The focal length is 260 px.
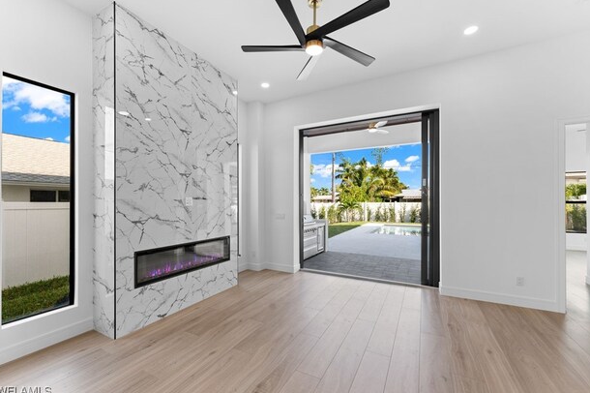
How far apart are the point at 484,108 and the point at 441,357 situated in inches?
119

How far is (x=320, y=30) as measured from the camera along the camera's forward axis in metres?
2.29

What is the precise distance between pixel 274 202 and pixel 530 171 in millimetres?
3768

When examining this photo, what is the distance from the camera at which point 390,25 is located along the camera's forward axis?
9.28ft

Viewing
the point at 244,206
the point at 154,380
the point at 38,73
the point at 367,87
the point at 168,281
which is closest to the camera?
the point at 154,380

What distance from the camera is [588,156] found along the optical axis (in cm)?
383

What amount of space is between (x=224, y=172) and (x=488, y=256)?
12.3ft

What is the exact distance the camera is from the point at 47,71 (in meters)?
2.41

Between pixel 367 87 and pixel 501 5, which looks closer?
pixel 501 5

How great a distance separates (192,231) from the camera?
3347 mm

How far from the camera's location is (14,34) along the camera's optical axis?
2207 millimetres

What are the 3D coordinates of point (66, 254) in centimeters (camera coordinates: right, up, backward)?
(-228, -57, -257)

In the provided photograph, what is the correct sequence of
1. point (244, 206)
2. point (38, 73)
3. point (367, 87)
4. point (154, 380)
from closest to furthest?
point (154, 380) → point (38, 73) → point (367, 87) → point (244, 206)

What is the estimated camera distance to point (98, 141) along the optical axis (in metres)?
2.65

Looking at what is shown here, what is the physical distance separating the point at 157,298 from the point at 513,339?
3612 mm

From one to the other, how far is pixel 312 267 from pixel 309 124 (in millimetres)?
2710

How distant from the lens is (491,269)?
3.34 metres

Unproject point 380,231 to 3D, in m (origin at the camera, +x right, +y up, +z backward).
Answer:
(3.22, -1.33, -9.80)

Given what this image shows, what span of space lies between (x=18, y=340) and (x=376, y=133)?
7.53 metres

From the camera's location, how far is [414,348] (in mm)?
2290

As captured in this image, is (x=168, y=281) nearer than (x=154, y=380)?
No

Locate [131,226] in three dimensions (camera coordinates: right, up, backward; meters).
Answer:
(-1.69, -0.30, -2.66)

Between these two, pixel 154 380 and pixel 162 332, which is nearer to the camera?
pixel 154 380
